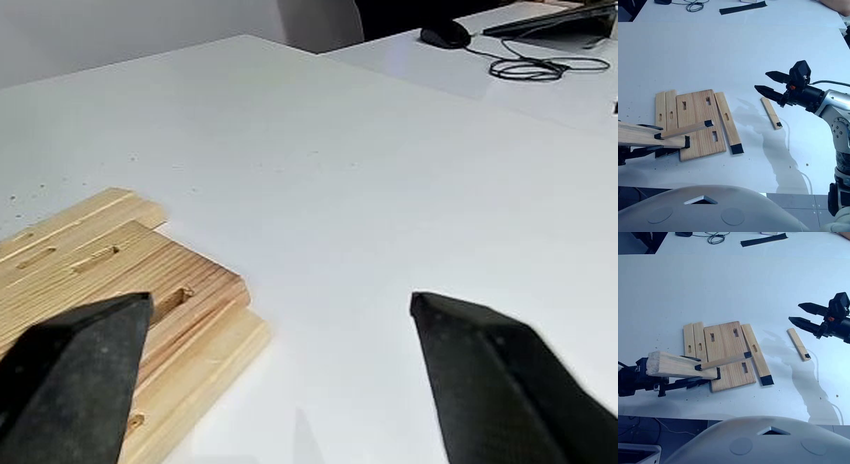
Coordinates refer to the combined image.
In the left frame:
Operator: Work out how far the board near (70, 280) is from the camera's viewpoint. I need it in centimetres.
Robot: 29
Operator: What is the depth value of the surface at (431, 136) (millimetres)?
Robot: 512
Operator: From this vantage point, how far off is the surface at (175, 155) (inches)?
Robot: 20
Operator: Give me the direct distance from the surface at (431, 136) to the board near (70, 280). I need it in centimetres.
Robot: 40
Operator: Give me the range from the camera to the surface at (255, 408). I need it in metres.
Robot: 0.23
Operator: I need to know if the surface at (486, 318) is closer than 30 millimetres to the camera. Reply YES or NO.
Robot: NO
